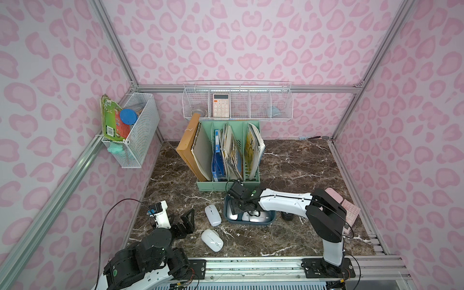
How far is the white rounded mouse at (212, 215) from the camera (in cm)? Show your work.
Real size: about 12.1 cm
Opposite edges: (207, 204), (218, 226)
Size in pixels = sqrt((218 - 207)^2 + (226 - 204)^2) = 25 px
Focal length: about 180 px
Depth = focal length * real size / size in pixels = 180 * 12.1 / 25 = 87.1 cm
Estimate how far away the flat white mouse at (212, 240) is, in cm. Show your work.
Real size: about 12.5 cm
Opposite edges: (202, 230), (222, 249)
Size in pixels = sqrt((222 - 202)^2 + (249 - 230)^2) = 28 px
Depth = focal length * real size / size in pixels = 180 * 12.5 / 28 = 80.4 cm
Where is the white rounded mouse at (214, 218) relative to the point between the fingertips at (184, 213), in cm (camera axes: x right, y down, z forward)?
9.2, 8.7, 18.8
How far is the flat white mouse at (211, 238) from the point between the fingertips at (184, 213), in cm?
20.4
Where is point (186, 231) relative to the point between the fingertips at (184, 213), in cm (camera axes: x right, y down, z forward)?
3.3, 3.5, -8.2
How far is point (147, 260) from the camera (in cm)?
47.1
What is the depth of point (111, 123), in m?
0.736
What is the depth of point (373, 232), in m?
0.873
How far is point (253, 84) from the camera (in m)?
0.977
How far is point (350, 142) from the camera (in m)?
1.116
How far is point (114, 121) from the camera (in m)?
0.733
